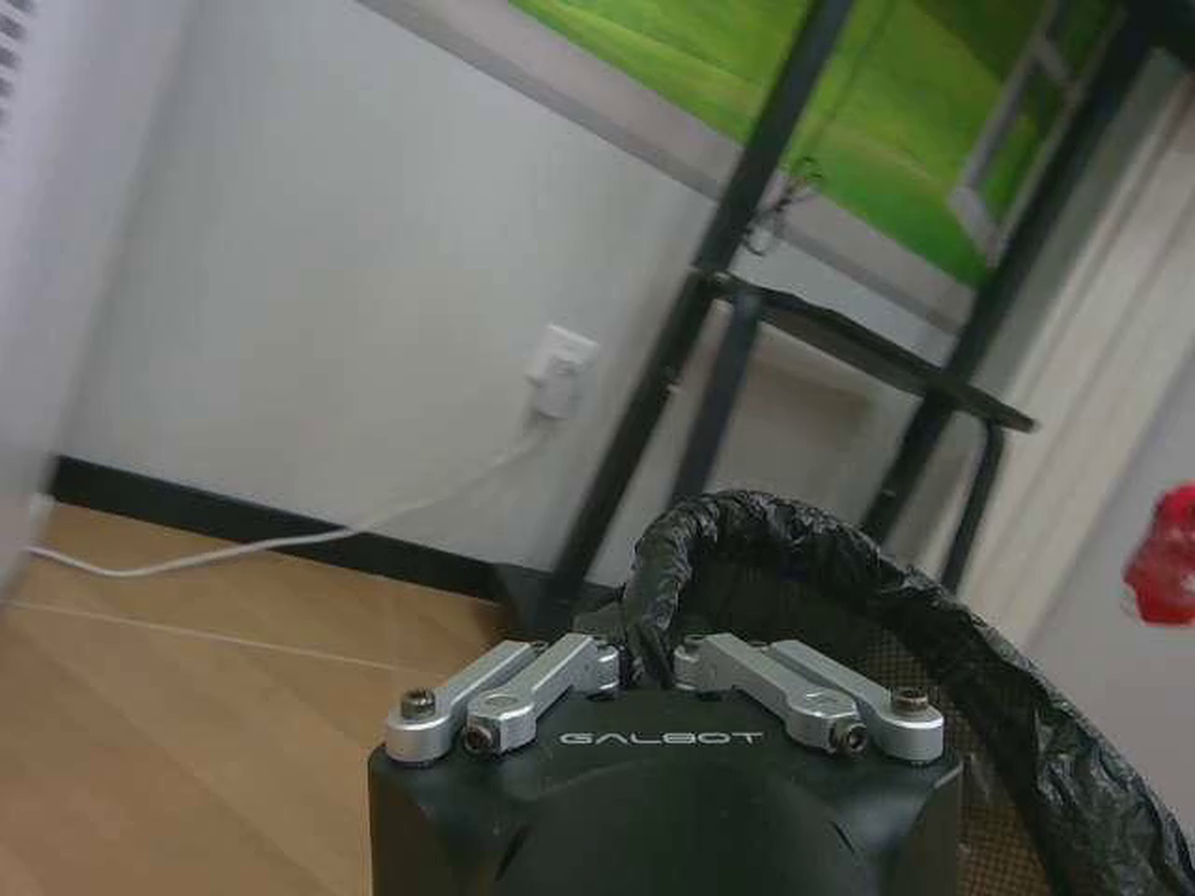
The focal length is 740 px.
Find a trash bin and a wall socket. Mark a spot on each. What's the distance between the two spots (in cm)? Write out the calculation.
Trash bin: at (878, 626), depth ≈ 27.9 cm
Wall socket: at (562, 359), depth ≈ 105.2 cm
Difference across the image ≈ 26.1 cm
Depth difference = 105.2 − 27.9 = 77.3 cm
Total distance = √(difference across the image² + depth difference²) = √(26.1² + 77.3²) = 81.6 cm
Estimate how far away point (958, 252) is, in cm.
125.2
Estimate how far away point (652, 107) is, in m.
0.99
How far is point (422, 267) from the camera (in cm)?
95.6
